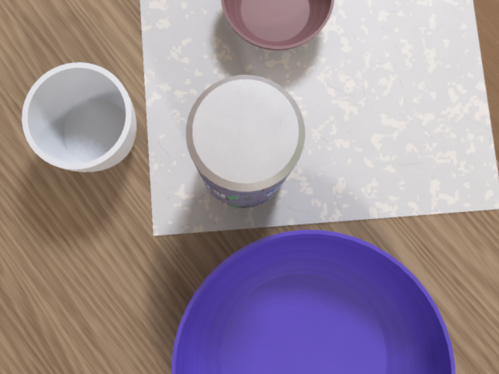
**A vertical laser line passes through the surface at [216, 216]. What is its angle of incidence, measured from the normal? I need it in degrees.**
0

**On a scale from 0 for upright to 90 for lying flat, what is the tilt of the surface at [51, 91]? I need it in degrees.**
6

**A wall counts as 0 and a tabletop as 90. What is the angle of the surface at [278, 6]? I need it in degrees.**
90

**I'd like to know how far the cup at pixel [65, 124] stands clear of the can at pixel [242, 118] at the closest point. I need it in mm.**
48

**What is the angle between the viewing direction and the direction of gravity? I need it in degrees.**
7

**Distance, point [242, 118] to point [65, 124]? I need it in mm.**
186

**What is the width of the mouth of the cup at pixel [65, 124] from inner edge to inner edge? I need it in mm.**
69

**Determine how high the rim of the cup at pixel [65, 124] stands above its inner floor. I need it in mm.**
50

